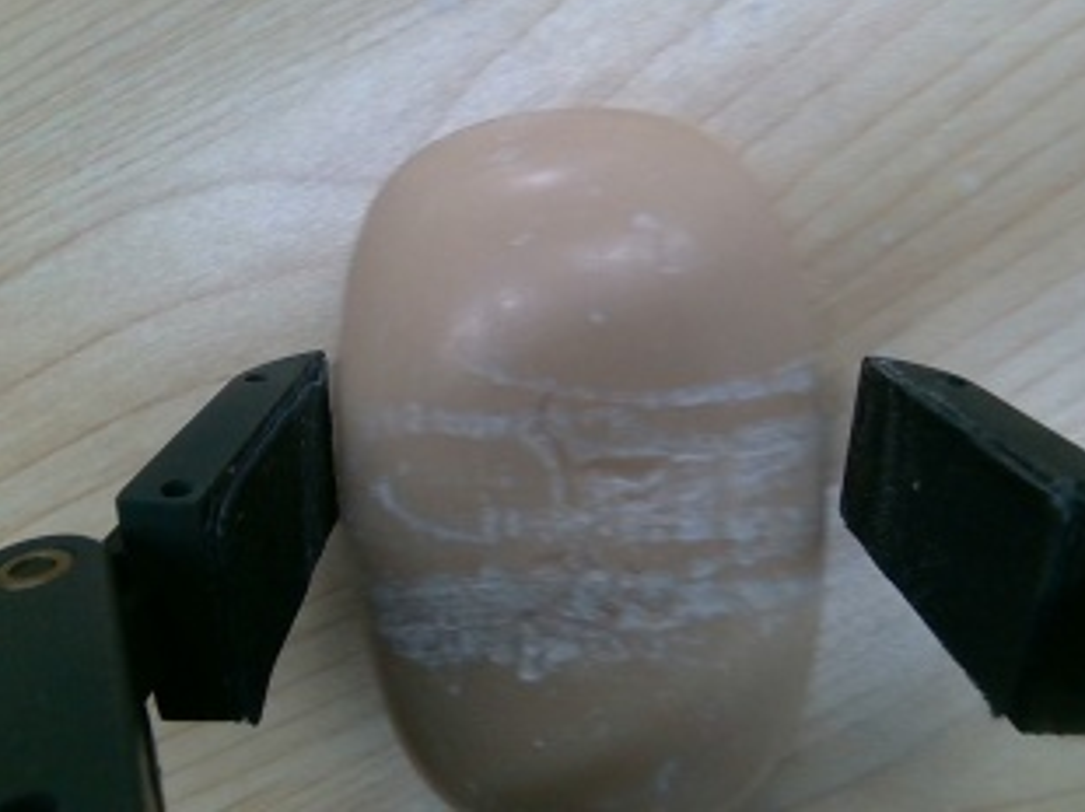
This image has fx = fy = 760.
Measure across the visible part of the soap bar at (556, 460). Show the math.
Physical size ≈ 5.0 cm
Opposite edges: (337, 460), (817, 460)
Size in pixels = 817 - 337 = 480 px
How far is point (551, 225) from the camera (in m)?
0.072
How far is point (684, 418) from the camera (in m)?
0.073
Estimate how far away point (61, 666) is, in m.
0.052
